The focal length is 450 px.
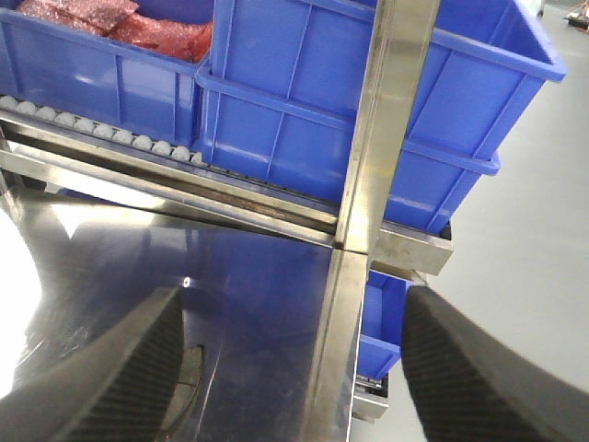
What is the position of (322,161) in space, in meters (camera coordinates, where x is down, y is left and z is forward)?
(-0.073, -0.047, 0.744)

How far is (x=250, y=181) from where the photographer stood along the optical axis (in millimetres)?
784

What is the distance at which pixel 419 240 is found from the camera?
2.450 ft

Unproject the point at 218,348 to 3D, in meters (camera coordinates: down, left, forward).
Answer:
(0.179, 0.095, 0.572)

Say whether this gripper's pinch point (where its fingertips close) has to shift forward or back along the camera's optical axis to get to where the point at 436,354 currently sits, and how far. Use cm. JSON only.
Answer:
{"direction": "back", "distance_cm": 2.4}

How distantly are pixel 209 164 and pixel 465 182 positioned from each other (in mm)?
427

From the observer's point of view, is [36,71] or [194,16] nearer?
[36,71]

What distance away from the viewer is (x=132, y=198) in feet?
2.473

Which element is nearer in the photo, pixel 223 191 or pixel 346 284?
pixel 346 284

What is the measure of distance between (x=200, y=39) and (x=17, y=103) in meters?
0.360

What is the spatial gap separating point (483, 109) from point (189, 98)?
1.515ft

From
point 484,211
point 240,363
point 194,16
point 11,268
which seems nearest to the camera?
point 240,363

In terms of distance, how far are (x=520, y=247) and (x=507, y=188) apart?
371 mm

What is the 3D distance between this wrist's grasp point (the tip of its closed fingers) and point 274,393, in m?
0.455

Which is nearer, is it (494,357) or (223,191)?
(494,357)

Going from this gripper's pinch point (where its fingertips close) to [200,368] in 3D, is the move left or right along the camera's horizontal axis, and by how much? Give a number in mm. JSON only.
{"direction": "left", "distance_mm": 111}

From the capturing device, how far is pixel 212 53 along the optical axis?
668mm

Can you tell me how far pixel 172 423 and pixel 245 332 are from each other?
13.8 centimetres

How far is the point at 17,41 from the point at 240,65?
397 millimetres

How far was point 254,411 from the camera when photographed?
516mm

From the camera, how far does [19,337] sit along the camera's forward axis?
1.844 ft

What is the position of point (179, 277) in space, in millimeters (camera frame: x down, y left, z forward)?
(103, 165, 654)

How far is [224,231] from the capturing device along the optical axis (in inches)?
28.91

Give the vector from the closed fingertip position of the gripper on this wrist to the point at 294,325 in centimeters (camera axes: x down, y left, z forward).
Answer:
(13.0, -0.1, 48.6)

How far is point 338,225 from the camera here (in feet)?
2.301

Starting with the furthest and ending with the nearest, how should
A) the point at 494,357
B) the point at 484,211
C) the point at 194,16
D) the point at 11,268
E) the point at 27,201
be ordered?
the point at 484,211
the point at 194,16
the point at 27,201
the point at 11,268
the point at 494,357

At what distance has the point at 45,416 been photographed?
0.064m
